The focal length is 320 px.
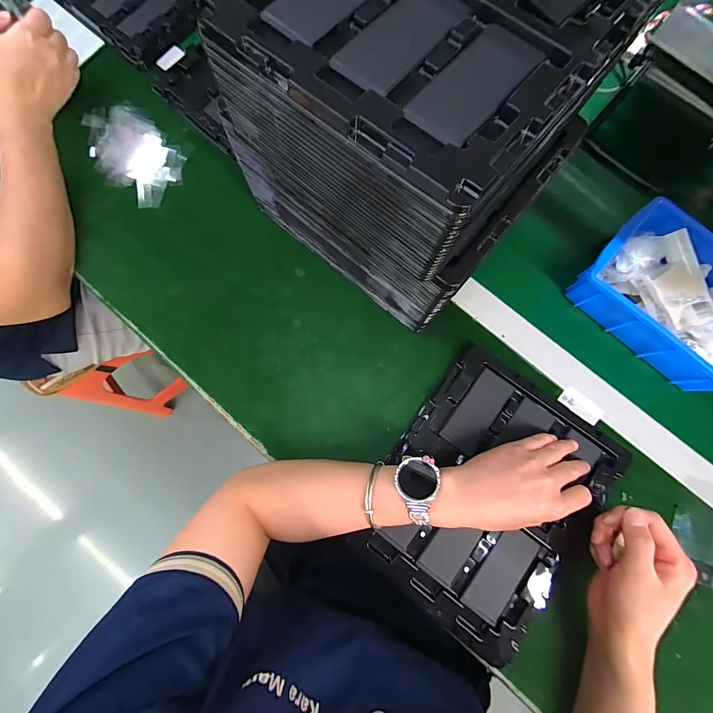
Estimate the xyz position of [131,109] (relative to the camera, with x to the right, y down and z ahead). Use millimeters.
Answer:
(-323, -355, 464)

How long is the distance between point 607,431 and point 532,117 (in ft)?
1.163

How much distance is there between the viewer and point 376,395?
1.322 feet

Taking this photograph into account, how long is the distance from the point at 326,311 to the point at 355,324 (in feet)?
0.134

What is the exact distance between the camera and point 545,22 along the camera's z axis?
208 mm

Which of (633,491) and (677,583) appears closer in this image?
(677,583)

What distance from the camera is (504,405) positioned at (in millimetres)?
386

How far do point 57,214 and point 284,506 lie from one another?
1.501 ft

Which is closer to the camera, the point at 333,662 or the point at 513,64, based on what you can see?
the point at 513,64

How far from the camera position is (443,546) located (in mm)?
363

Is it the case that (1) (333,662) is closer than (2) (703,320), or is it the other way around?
(1) (333,662)

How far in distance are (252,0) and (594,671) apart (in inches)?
24.37

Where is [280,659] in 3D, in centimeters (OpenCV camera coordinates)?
(-5.8, 22.8, 24.3)

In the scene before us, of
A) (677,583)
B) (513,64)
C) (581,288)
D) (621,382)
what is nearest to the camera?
(513,64)

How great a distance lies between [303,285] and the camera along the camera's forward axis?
16.61 inches

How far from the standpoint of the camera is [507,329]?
406mm

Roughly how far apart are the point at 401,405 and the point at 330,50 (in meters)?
0.328

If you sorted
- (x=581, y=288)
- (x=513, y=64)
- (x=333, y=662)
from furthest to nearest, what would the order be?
(x=581, y=288) → (x=333, y=662) → (x=513, y=64)

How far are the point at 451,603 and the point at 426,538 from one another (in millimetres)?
68

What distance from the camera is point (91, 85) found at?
474 mm

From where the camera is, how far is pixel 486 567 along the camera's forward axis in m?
0.357

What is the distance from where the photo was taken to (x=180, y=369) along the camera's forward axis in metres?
0.411

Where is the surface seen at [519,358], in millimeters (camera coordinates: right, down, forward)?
(201, 3, 398)
